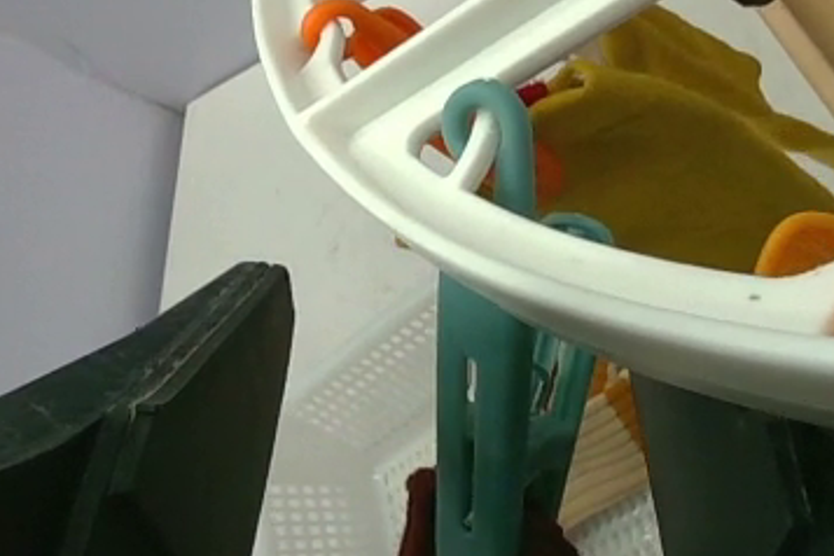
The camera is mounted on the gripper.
After turning this image a quarter turn clockwise, is the teal clip at (x=512, y=381) below or above the orange clip at (x=365, y=43)?
Answer: below
Which has less clearance from the photo's top edge, the orange clip at (x=365, y=43) or the teal clip at (x=512, y=381)?
Answer: the orange clip
To slide the teal clip at (x=512, y=381) away from the orange clip at (x=365, y=43), which way do I push it, left or right, from the camera's view?
Answer: right
A scanner reads this picture one horizontal line at a time, beginning with the top line. Which of the teal clip at (x=512, y=381) or the orange clip at (x=365, y=43) does it reach first?
Answer: the orange clip
